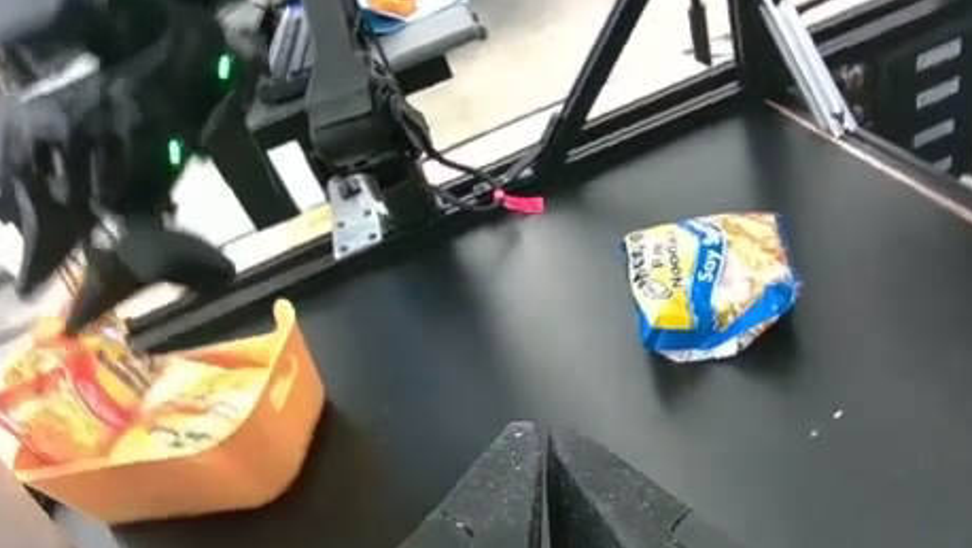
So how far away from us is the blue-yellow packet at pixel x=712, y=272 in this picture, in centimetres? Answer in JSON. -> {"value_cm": 43.7}
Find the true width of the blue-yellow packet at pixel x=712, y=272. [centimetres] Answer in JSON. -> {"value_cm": 9.5}
